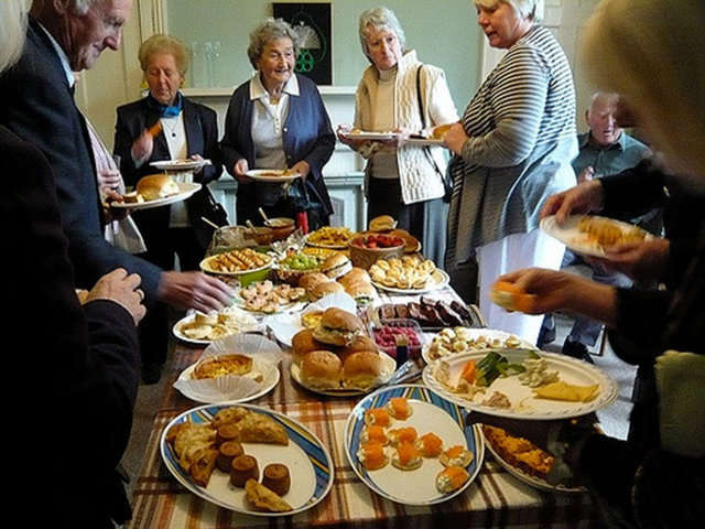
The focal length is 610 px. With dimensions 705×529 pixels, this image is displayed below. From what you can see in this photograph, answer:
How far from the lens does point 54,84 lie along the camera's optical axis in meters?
1.29

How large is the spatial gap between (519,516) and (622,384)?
7.33ft

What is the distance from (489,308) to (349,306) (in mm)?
967

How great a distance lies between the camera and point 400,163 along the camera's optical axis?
9.80 feet

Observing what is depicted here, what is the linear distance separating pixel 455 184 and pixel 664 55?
186 centimetres

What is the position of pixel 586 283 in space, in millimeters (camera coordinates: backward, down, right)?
(-1099, 35, 421)

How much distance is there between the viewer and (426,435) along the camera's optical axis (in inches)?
46.1

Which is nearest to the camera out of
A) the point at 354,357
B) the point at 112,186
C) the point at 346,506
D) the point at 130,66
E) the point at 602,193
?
the point at 346,506

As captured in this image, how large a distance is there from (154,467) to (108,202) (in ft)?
3.76

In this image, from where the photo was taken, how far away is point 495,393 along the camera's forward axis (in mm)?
1156

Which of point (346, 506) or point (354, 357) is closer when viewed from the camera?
point (346, 506)

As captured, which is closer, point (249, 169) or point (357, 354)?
point (357, 354)

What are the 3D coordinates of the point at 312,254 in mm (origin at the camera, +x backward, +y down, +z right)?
(-2338, -40, -154)

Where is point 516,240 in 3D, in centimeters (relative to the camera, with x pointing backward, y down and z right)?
(-247, -10, 66)

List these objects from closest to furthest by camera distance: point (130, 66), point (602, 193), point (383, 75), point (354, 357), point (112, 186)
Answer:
1. point (354, 357)
2. point (602, 193)
3. point (112, 186)
4. point (383, 75)
5. point (130, 66)

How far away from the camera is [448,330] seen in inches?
63.0

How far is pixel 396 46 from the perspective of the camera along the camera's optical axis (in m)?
3.03

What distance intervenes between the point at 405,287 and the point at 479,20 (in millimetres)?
1126

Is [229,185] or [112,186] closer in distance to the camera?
[112,186]

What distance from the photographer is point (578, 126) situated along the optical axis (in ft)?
13.9

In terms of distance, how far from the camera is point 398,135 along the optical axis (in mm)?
2842

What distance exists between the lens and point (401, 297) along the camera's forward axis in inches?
79.1

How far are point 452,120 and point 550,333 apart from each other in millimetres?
1272
